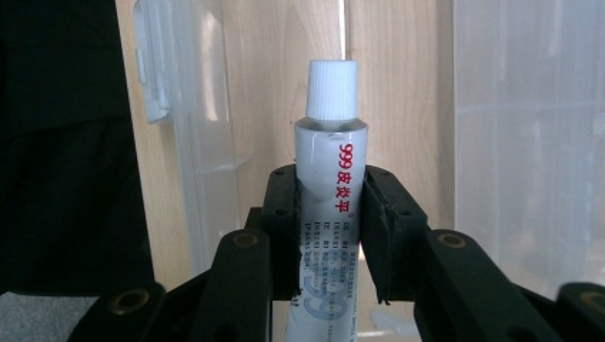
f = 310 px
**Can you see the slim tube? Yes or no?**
yes

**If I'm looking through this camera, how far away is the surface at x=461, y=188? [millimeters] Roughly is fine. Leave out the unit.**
254

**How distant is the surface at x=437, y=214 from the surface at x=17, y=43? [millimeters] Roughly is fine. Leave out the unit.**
341

